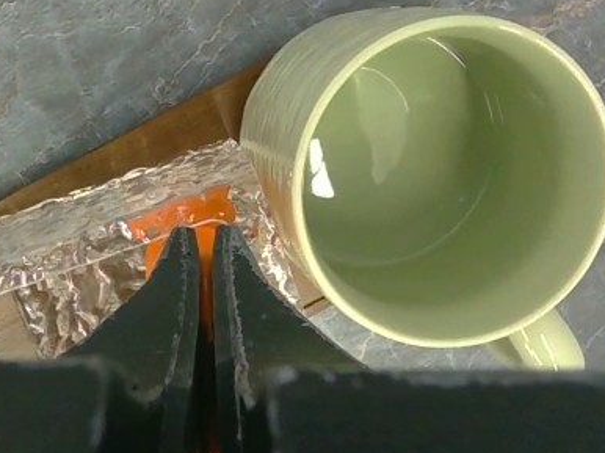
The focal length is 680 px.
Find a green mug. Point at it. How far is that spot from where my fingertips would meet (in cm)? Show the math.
Where the fingertips would meet: at (208, 238), depth ≈ 15.0 cm
Green mug: at (428, 143), depth ≈ 27.2 cm
Ahead = object depth − fingertip depth = 27.2 − 15.0 = 12.2 cm
Right of the fingertips ≈ 8.7 cm
Down from the fingertips ≈ -2.4 cm
Distance = √(ahead² + right² + down²) = √(12.2² + 8.7² + (-2.4)²) = 15.2 cm
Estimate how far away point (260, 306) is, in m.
0.096
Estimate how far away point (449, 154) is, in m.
0.267
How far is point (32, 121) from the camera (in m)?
0.283
